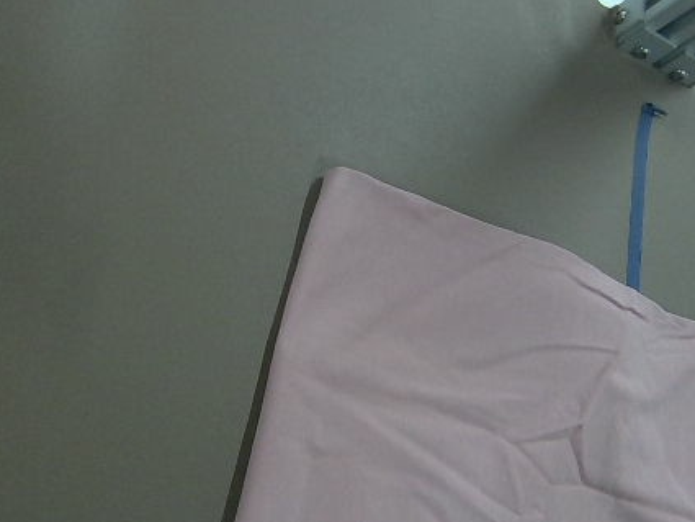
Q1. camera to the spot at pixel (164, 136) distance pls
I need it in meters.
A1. The spot at pixel (164, 136) appears at a camera distance of 0.331 m.

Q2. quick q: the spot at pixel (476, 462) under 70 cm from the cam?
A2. Yes

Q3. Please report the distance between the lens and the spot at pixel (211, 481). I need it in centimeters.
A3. The camera sees the spot at pixel (211, 481) at a depth of 29.8 cm.

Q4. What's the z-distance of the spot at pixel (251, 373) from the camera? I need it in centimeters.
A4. The depth of the spot at pixel (251, 373) is 31.8 cm.

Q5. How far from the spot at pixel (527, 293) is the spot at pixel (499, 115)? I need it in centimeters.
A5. The vector from the spot at pixel (499, 115) to the spot at pixel (527, 293) has a length of 10.3 cm.

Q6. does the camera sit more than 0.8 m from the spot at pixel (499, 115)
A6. No

